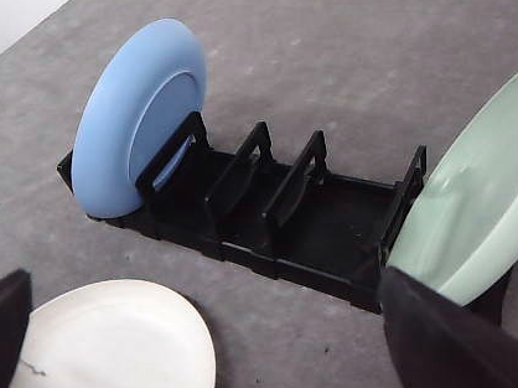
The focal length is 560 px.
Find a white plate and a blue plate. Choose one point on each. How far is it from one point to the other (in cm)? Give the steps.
White plate: pixel (115, 373), depth ≈ 45.4 cm
Blue plate: pixel (151, 84), depth ≈ 46.5 cm
Gap across the image ≈ 23.7 cm
Depth gap = 46.5 - 45.4 = 1.1 cm
Total distance = √(gap across the image² + depth gap²) = √(23.7² + 1.1²) = 23.7 cm
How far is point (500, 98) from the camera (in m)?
0.416
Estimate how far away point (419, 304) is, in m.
0.104
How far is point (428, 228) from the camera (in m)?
0.435
